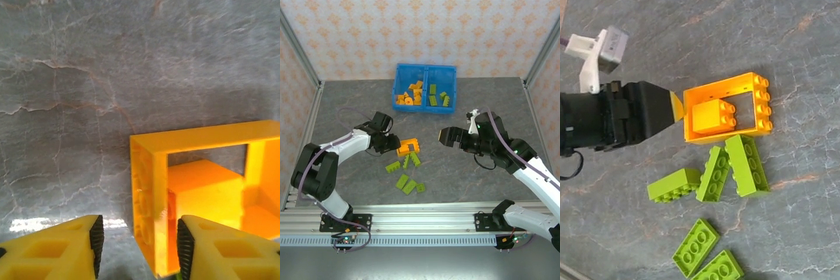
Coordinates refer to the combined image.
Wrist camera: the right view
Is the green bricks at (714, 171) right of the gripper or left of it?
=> Right.
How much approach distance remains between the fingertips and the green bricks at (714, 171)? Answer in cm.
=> 25.2 centimetres.
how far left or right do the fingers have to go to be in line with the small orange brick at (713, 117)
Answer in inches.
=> 0.9 inches to the right.
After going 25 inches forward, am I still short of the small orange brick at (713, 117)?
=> No.
